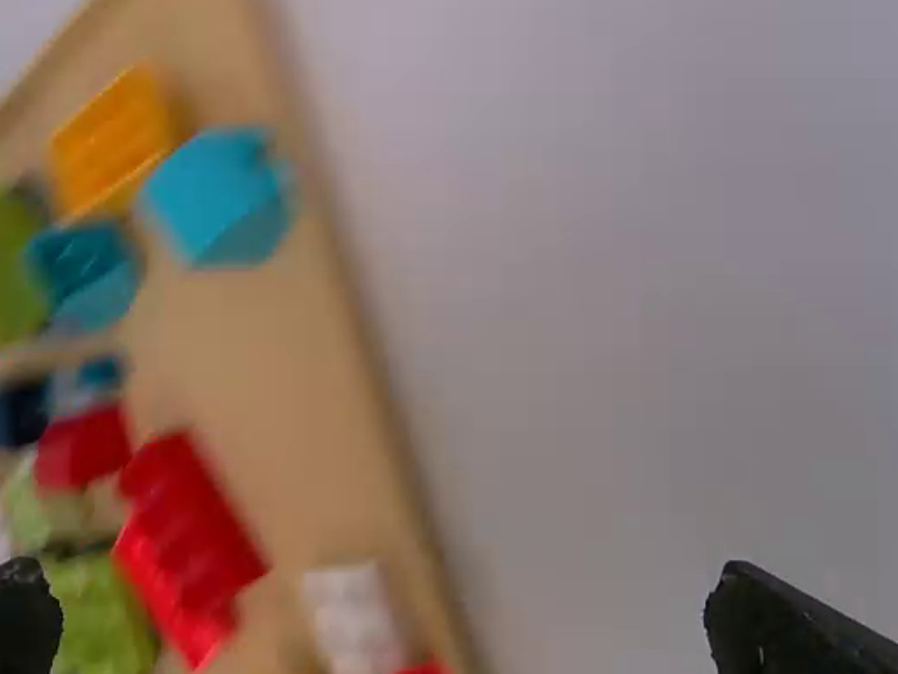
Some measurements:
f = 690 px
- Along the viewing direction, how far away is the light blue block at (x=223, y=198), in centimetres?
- 20 centimetres
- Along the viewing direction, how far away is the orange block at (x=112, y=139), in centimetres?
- 23 centimetres
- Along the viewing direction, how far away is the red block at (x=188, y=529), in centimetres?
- 25 centimetres
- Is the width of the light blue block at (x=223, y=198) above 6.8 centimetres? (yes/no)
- no
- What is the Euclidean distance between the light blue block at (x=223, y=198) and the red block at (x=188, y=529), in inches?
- 5 inches
